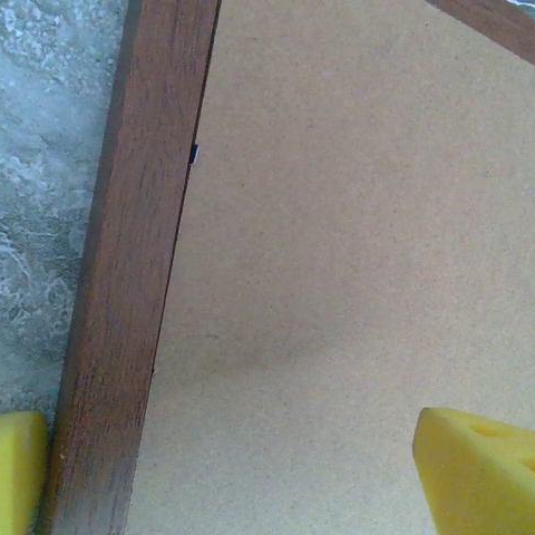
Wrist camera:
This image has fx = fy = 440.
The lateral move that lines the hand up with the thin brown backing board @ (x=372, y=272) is 41 mm to the right.
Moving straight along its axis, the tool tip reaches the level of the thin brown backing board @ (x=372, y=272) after 45 mm.
